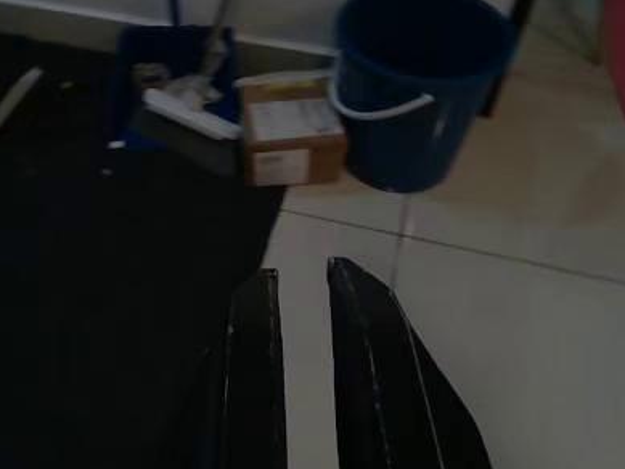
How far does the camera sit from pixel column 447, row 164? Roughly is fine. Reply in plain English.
I'd say 1191mm.
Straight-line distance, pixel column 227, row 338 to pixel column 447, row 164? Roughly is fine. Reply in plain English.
Just about 1147mm.
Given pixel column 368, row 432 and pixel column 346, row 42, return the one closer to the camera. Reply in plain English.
Pixel column 368, row 432 is nearer.
